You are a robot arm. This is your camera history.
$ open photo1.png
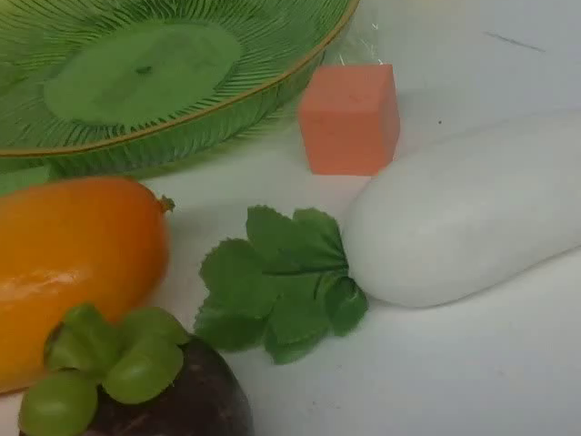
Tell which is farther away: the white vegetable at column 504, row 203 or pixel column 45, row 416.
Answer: The white vegetable at column 504, row 203.
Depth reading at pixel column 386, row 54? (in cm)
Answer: 44.4 centimetres.
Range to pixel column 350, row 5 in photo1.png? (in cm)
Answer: 40.0 centimetres.
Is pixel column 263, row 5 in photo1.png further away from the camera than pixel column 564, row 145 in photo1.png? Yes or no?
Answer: Yes.
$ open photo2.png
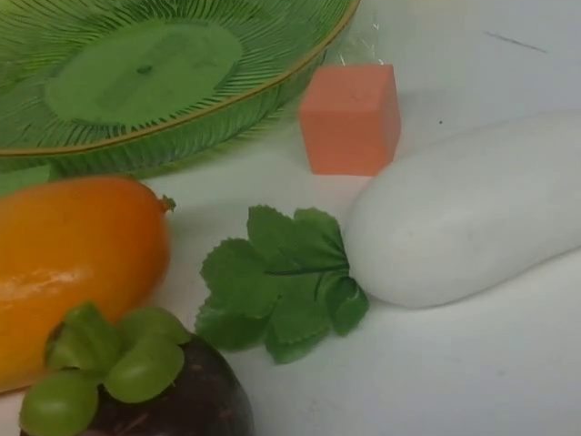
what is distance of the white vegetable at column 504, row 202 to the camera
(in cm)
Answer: 28.2 centimetres.
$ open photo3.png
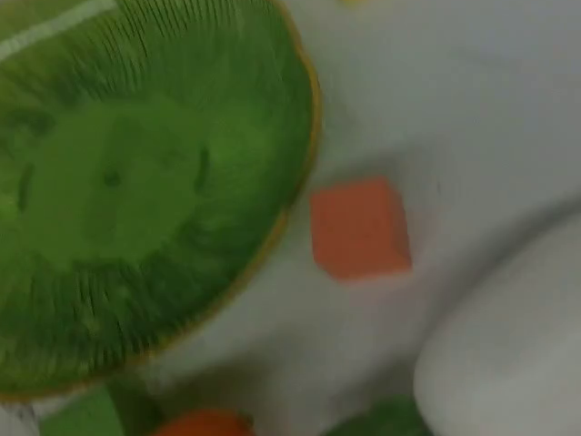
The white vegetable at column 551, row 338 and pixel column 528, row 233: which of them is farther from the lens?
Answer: Pixel column 528, row 233.
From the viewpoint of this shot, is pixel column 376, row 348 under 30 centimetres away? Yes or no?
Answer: No.
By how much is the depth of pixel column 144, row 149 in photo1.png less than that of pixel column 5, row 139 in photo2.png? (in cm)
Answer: 7.4 centimetres.
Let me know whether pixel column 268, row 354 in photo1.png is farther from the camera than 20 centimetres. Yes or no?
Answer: Yes.
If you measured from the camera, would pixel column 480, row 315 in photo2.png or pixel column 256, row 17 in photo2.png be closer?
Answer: Pixel column 480, row 315 in photo2.png.
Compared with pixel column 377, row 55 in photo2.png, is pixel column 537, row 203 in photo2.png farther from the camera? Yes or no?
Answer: No.
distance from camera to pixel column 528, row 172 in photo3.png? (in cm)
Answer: 37.3 centimetres.
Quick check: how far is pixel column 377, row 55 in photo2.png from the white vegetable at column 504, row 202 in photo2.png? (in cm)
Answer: 18.6 centimetres.
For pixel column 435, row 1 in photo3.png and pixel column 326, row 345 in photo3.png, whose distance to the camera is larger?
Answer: Pixel column 435, row 1 in photo3.png.
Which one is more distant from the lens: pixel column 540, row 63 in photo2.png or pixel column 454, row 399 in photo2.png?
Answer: Pixel column 540, row 63 in photo2.png.
